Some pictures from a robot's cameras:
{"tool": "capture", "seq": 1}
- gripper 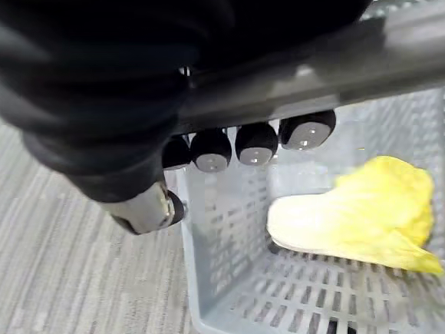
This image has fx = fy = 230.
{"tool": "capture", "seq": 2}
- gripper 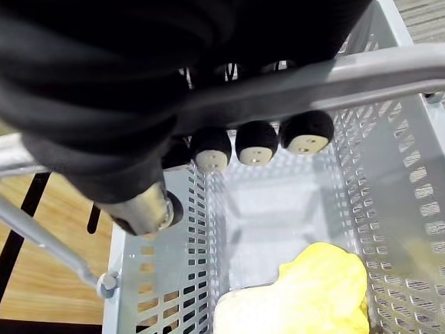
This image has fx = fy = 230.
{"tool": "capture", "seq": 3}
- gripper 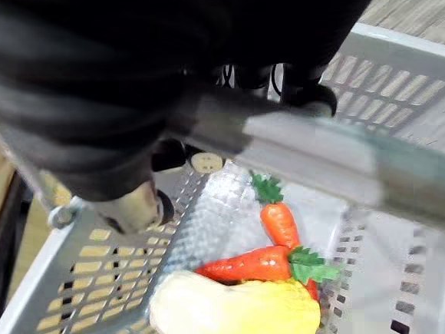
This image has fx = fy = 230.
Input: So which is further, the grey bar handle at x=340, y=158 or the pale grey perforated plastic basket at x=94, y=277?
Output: the pale grey perforated plastic basket
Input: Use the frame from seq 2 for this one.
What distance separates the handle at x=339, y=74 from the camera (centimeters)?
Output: 7.2 cm
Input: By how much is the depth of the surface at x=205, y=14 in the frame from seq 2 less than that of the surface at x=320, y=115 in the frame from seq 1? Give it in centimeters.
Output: 3.5 cm
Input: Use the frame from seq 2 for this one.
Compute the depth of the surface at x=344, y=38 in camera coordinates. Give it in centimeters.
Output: 6.8 cm
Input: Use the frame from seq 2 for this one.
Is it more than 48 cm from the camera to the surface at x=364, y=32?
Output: nope
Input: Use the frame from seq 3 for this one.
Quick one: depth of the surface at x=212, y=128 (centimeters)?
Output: 7.4 cm
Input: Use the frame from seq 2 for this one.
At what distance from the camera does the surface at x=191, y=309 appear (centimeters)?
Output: 27.6 cm
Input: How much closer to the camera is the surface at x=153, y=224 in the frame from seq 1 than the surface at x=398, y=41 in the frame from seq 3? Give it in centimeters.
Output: 9.7 cm
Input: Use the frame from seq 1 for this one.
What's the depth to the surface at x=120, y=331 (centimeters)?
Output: 63.8 cm
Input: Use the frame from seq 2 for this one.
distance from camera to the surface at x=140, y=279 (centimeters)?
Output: 20.3 cm
